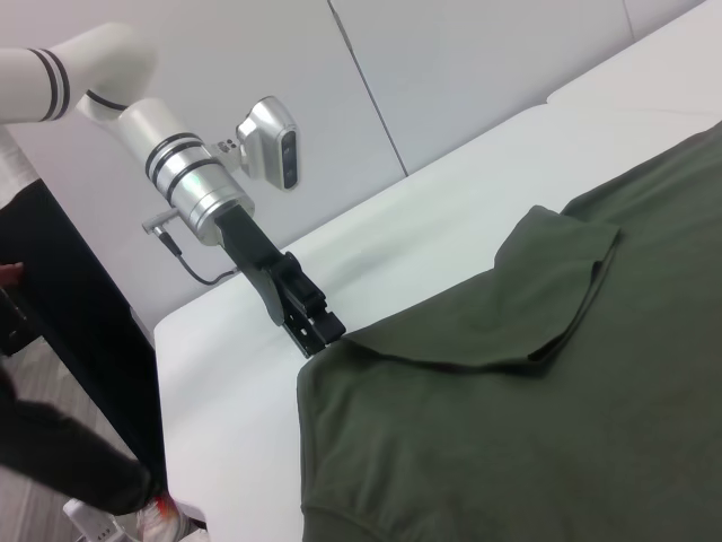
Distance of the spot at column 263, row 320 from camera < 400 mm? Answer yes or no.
no
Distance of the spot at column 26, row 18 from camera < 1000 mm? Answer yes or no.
yes
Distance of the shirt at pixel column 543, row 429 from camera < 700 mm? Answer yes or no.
yes
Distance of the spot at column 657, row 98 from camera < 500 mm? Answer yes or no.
no
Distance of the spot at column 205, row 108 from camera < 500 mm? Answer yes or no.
no
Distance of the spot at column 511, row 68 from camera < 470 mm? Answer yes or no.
no
